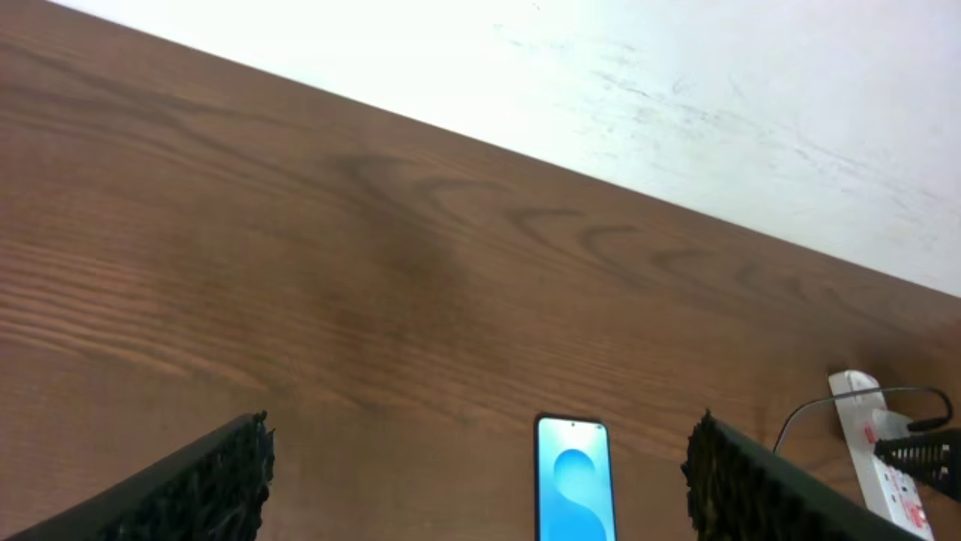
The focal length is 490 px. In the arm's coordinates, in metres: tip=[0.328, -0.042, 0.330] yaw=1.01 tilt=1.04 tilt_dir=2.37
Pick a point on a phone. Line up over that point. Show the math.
Phone: at (575, 478)
Spot straight below the gripper: (329, 533)
Error right in the image ≈ 0.209 m
Error up in the image ≈ 0.050 m
Image right, in the arm's axes = (cos(yaw), sin(yaw)) = (cos(1.01), sin(1.01)) = (0.532, 0.847)
Image up, in the arm's axes = (-sin(yaw), cos(yaw)) = (-0.847, 0.532)
Move = error right × image right + error up × image up = 0.209 × (0.532, 0.847) + 0.050 × (-0.847, 0.532) = (0.069, 0.204) m
New position = tip + move = (0.328, -0.042) + (0.069, 0.204) = (0.397, 0.162) m
Distance to move = √(0.069² + 0.204²) = 0.215 m
Lined up before the move (within 0.02 m)? 0.215 ≥ 0.02, so no
